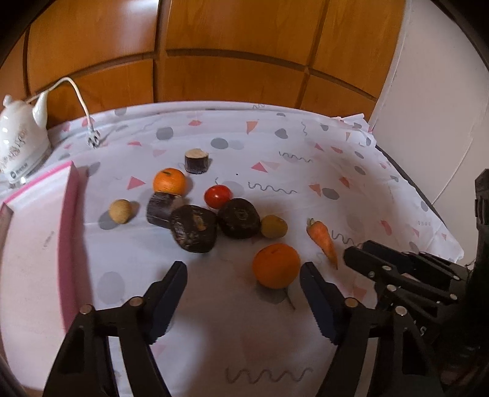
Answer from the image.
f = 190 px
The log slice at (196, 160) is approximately 3.6 cm in width.
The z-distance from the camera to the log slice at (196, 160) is 23.9 cm.
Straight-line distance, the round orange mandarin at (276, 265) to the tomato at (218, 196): 10.0 cm.
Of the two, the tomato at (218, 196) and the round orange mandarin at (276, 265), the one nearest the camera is the round orange mandarin.
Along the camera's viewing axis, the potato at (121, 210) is 16.4 cm out.
